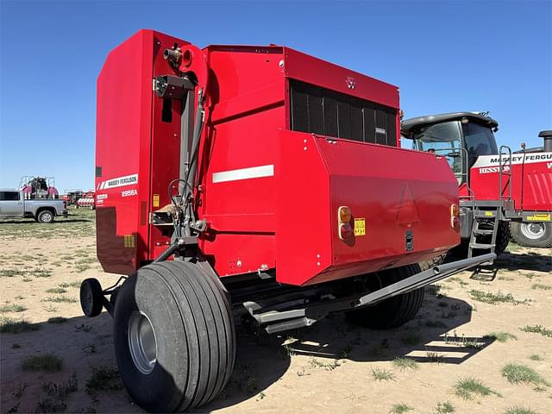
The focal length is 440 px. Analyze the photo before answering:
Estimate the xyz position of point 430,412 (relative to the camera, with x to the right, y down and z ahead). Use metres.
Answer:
(1.13, 1.50, 3.21)

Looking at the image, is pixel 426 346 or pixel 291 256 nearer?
pixel 291 256

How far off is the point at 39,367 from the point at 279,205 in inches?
113

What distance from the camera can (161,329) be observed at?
3.08 metres

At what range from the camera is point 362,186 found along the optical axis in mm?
3008

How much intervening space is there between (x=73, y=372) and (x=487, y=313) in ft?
16.8

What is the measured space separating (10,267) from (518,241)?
12350 mm

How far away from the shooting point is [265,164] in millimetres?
3344

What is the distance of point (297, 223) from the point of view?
2.92 metres

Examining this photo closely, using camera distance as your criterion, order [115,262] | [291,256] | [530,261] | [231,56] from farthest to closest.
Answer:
[530,261] > [115,262] > [231,56] > [291,256]

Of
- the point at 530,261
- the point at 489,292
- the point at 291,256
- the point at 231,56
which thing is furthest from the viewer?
the point at 530,261

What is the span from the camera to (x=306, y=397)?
346 centimetres

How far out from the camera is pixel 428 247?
11.7ft

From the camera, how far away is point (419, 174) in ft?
11.7

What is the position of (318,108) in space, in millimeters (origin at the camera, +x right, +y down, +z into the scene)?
(344, -795, 3531)

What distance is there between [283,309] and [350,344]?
1497 millimetres

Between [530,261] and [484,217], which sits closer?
[484,217]

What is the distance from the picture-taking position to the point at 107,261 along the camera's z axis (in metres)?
4.60

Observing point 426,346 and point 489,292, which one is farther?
point 489,292

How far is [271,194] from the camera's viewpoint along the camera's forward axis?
326 centimetres

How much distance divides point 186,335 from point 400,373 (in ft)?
6.84

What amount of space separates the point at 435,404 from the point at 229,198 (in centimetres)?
226

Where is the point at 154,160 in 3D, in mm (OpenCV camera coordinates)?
(-1092, -416, 3949)
